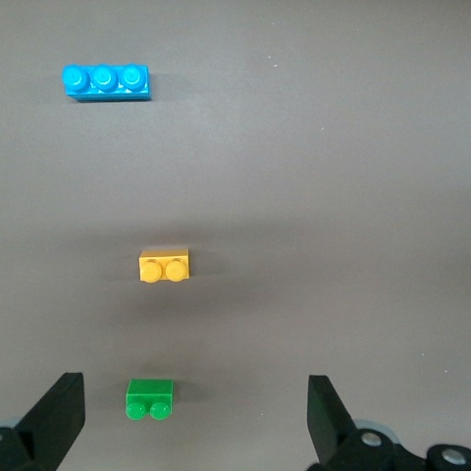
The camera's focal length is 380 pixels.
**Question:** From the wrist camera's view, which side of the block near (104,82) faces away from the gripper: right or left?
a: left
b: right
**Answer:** a

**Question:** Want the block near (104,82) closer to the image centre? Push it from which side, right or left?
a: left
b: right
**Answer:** a

